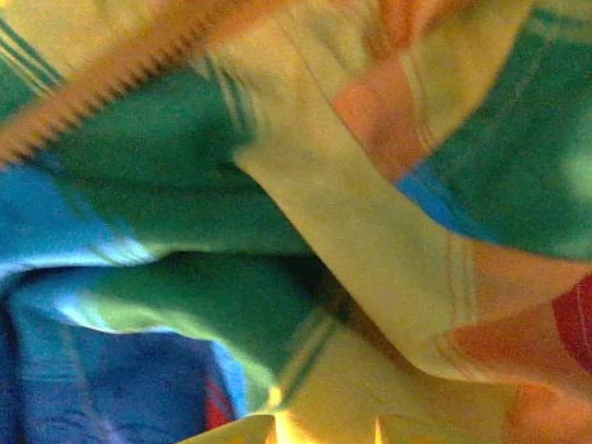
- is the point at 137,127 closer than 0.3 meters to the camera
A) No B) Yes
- B
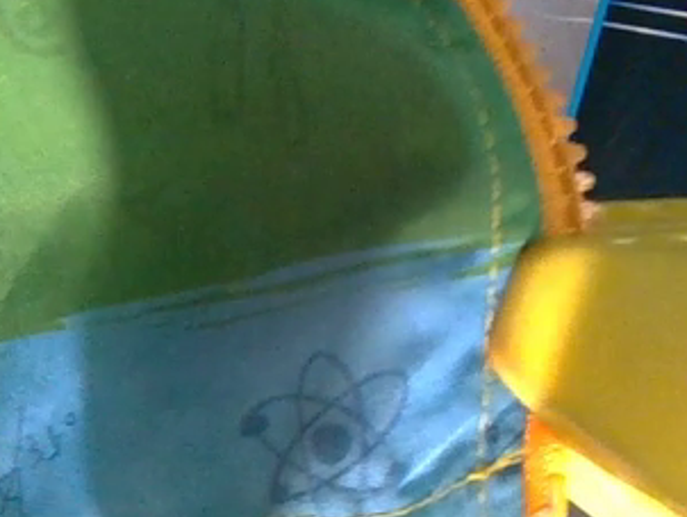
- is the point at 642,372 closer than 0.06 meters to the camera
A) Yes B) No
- B
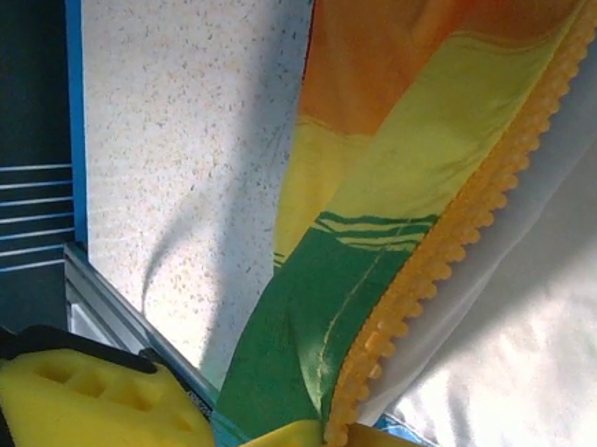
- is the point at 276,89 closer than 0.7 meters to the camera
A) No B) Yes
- B
